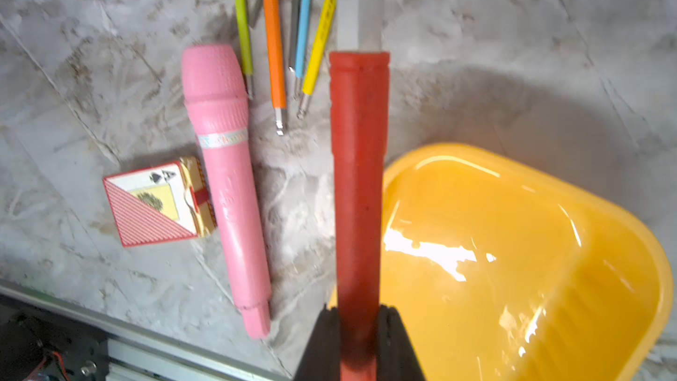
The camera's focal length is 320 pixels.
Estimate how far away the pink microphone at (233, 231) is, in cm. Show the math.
True size: about 22.4 cm
Endpoints: (208, 44), (248, 333)
Size in the image = sqrt((248 - 208)^2 + (333 - 44)^2) = 292 px
Depth = focal length * true size / size in the image = 320 * 22.4 / 292 = 24.5 cm
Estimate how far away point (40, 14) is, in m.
0.297
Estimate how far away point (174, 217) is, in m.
0.277
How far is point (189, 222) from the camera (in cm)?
27.4
